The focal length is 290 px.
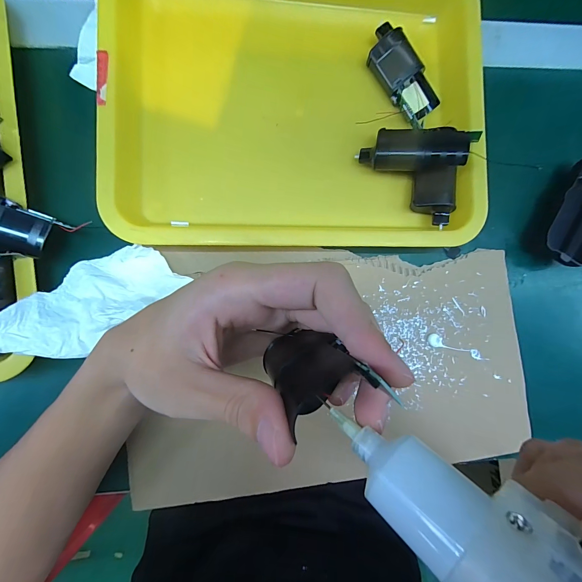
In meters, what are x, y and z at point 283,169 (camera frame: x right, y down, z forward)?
(-0.008, -0.119, 0.288)

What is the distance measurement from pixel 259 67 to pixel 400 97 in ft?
0.438

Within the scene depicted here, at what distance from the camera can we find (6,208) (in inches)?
8.29

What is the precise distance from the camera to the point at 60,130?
27.4 centimetres

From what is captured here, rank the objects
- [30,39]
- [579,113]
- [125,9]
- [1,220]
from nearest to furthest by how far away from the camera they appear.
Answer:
[1,220] < [125,9] < [30,39] < [579,113]

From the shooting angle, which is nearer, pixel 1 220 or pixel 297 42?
pixel 1 220

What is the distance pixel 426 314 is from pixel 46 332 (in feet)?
1.038

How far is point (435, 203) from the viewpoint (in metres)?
0.270

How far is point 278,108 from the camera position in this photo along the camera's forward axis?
27.4cm

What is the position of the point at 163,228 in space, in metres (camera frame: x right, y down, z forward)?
(-0.109, -0.054, 0.250)

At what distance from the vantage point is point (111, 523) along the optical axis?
3.180 ft

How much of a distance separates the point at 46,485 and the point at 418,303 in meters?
0.309

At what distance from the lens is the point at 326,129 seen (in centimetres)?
28.2

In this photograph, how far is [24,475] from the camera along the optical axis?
0.579 feet

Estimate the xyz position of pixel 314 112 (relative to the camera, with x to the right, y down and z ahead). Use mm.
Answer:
(23, -170, 279)

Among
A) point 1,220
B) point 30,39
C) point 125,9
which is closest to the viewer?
point 1,220

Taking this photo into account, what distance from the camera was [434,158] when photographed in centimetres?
25.2

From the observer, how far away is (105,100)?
233mm

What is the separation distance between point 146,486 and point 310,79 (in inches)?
15.49

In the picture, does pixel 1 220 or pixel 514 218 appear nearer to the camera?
pixel 1 220

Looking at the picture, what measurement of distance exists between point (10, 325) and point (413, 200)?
341 mm

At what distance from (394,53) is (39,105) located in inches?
12.79

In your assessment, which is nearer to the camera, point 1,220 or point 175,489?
point 1,220
